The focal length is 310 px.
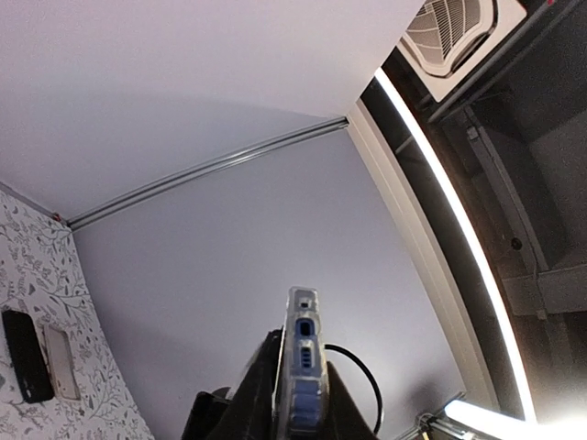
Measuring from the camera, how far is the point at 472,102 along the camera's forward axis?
2.033m

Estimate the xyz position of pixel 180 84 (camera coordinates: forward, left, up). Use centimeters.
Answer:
(52.1, 20.4, 24.3)

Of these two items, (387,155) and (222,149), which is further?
(387,155)

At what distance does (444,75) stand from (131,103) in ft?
6.465

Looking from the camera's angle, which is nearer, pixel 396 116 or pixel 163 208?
pixel 163 208

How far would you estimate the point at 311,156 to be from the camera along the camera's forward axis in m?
0.984

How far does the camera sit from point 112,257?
78.6 cm

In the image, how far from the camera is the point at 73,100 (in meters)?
0.408

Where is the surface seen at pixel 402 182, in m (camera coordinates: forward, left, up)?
(2.554, -0.955, 0.282)

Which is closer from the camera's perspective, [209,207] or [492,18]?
[209,207]

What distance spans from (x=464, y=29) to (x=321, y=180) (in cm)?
143.6

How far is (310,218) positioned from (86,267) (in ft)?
2.227

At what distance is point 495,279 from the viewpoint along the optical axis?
187.0 centimetres

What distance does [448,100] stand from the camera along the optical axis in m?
1.866

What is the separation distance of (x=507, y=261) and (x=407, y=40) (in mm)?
1961

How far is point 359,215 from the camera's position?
96.0 centimetres

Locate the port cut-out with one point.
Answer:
(302,329)

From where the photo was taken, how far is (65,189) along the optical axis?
62.1cm
